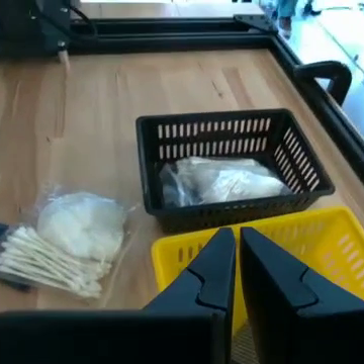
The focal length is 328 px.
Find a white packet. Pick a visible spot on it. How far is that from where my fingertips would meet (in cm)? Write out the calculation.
Where the fingertips would meet: at (241, 237), depth ~ 10.9 cm
White packet: at (218, 182), depth ~ 26.9 cm
Forward = object depth - fingertip depth = 26.9 - 10.9 = 16.0 cm
Right of the fingertips ~ -0.3 cm
Down from the fingertips ~ -1.8 cm
Straight-line distance = sqrt(forward**2 + right**2 + down**2) = sqrt(16.0**2 + (-0.3)**2 + (-1.8)**2) = 16.1 cm
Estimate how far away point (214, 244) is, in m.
0.089
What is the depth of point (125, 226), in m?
0.279
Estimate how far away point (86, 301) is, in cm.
24.1
